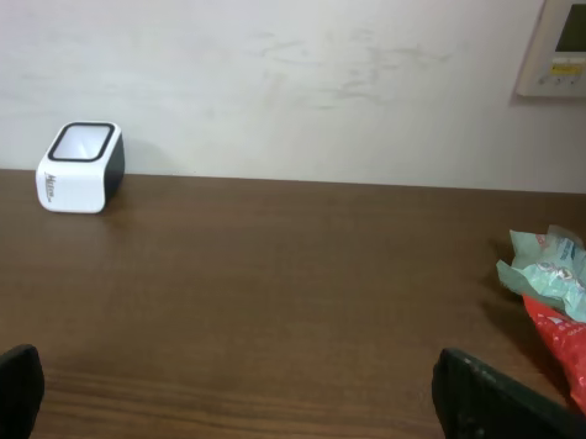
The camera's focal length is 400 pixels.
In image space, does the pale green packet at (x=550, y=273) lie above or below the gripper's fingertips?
above
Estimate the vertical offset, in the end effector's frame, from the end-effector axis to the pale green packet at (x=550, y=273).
11.8 cm down
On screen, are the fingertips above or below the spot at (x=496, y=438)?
above
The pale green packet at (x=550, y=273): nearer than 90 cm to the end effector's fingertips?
yes
